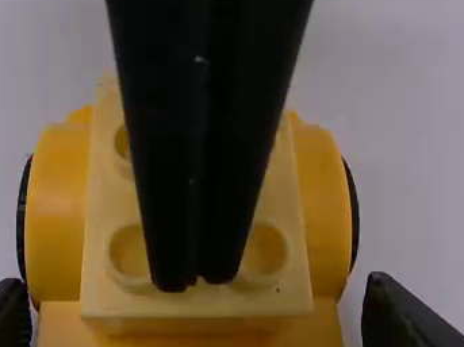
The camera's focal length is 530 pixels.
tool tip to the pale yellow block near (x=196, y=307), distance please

around 2.5 cm

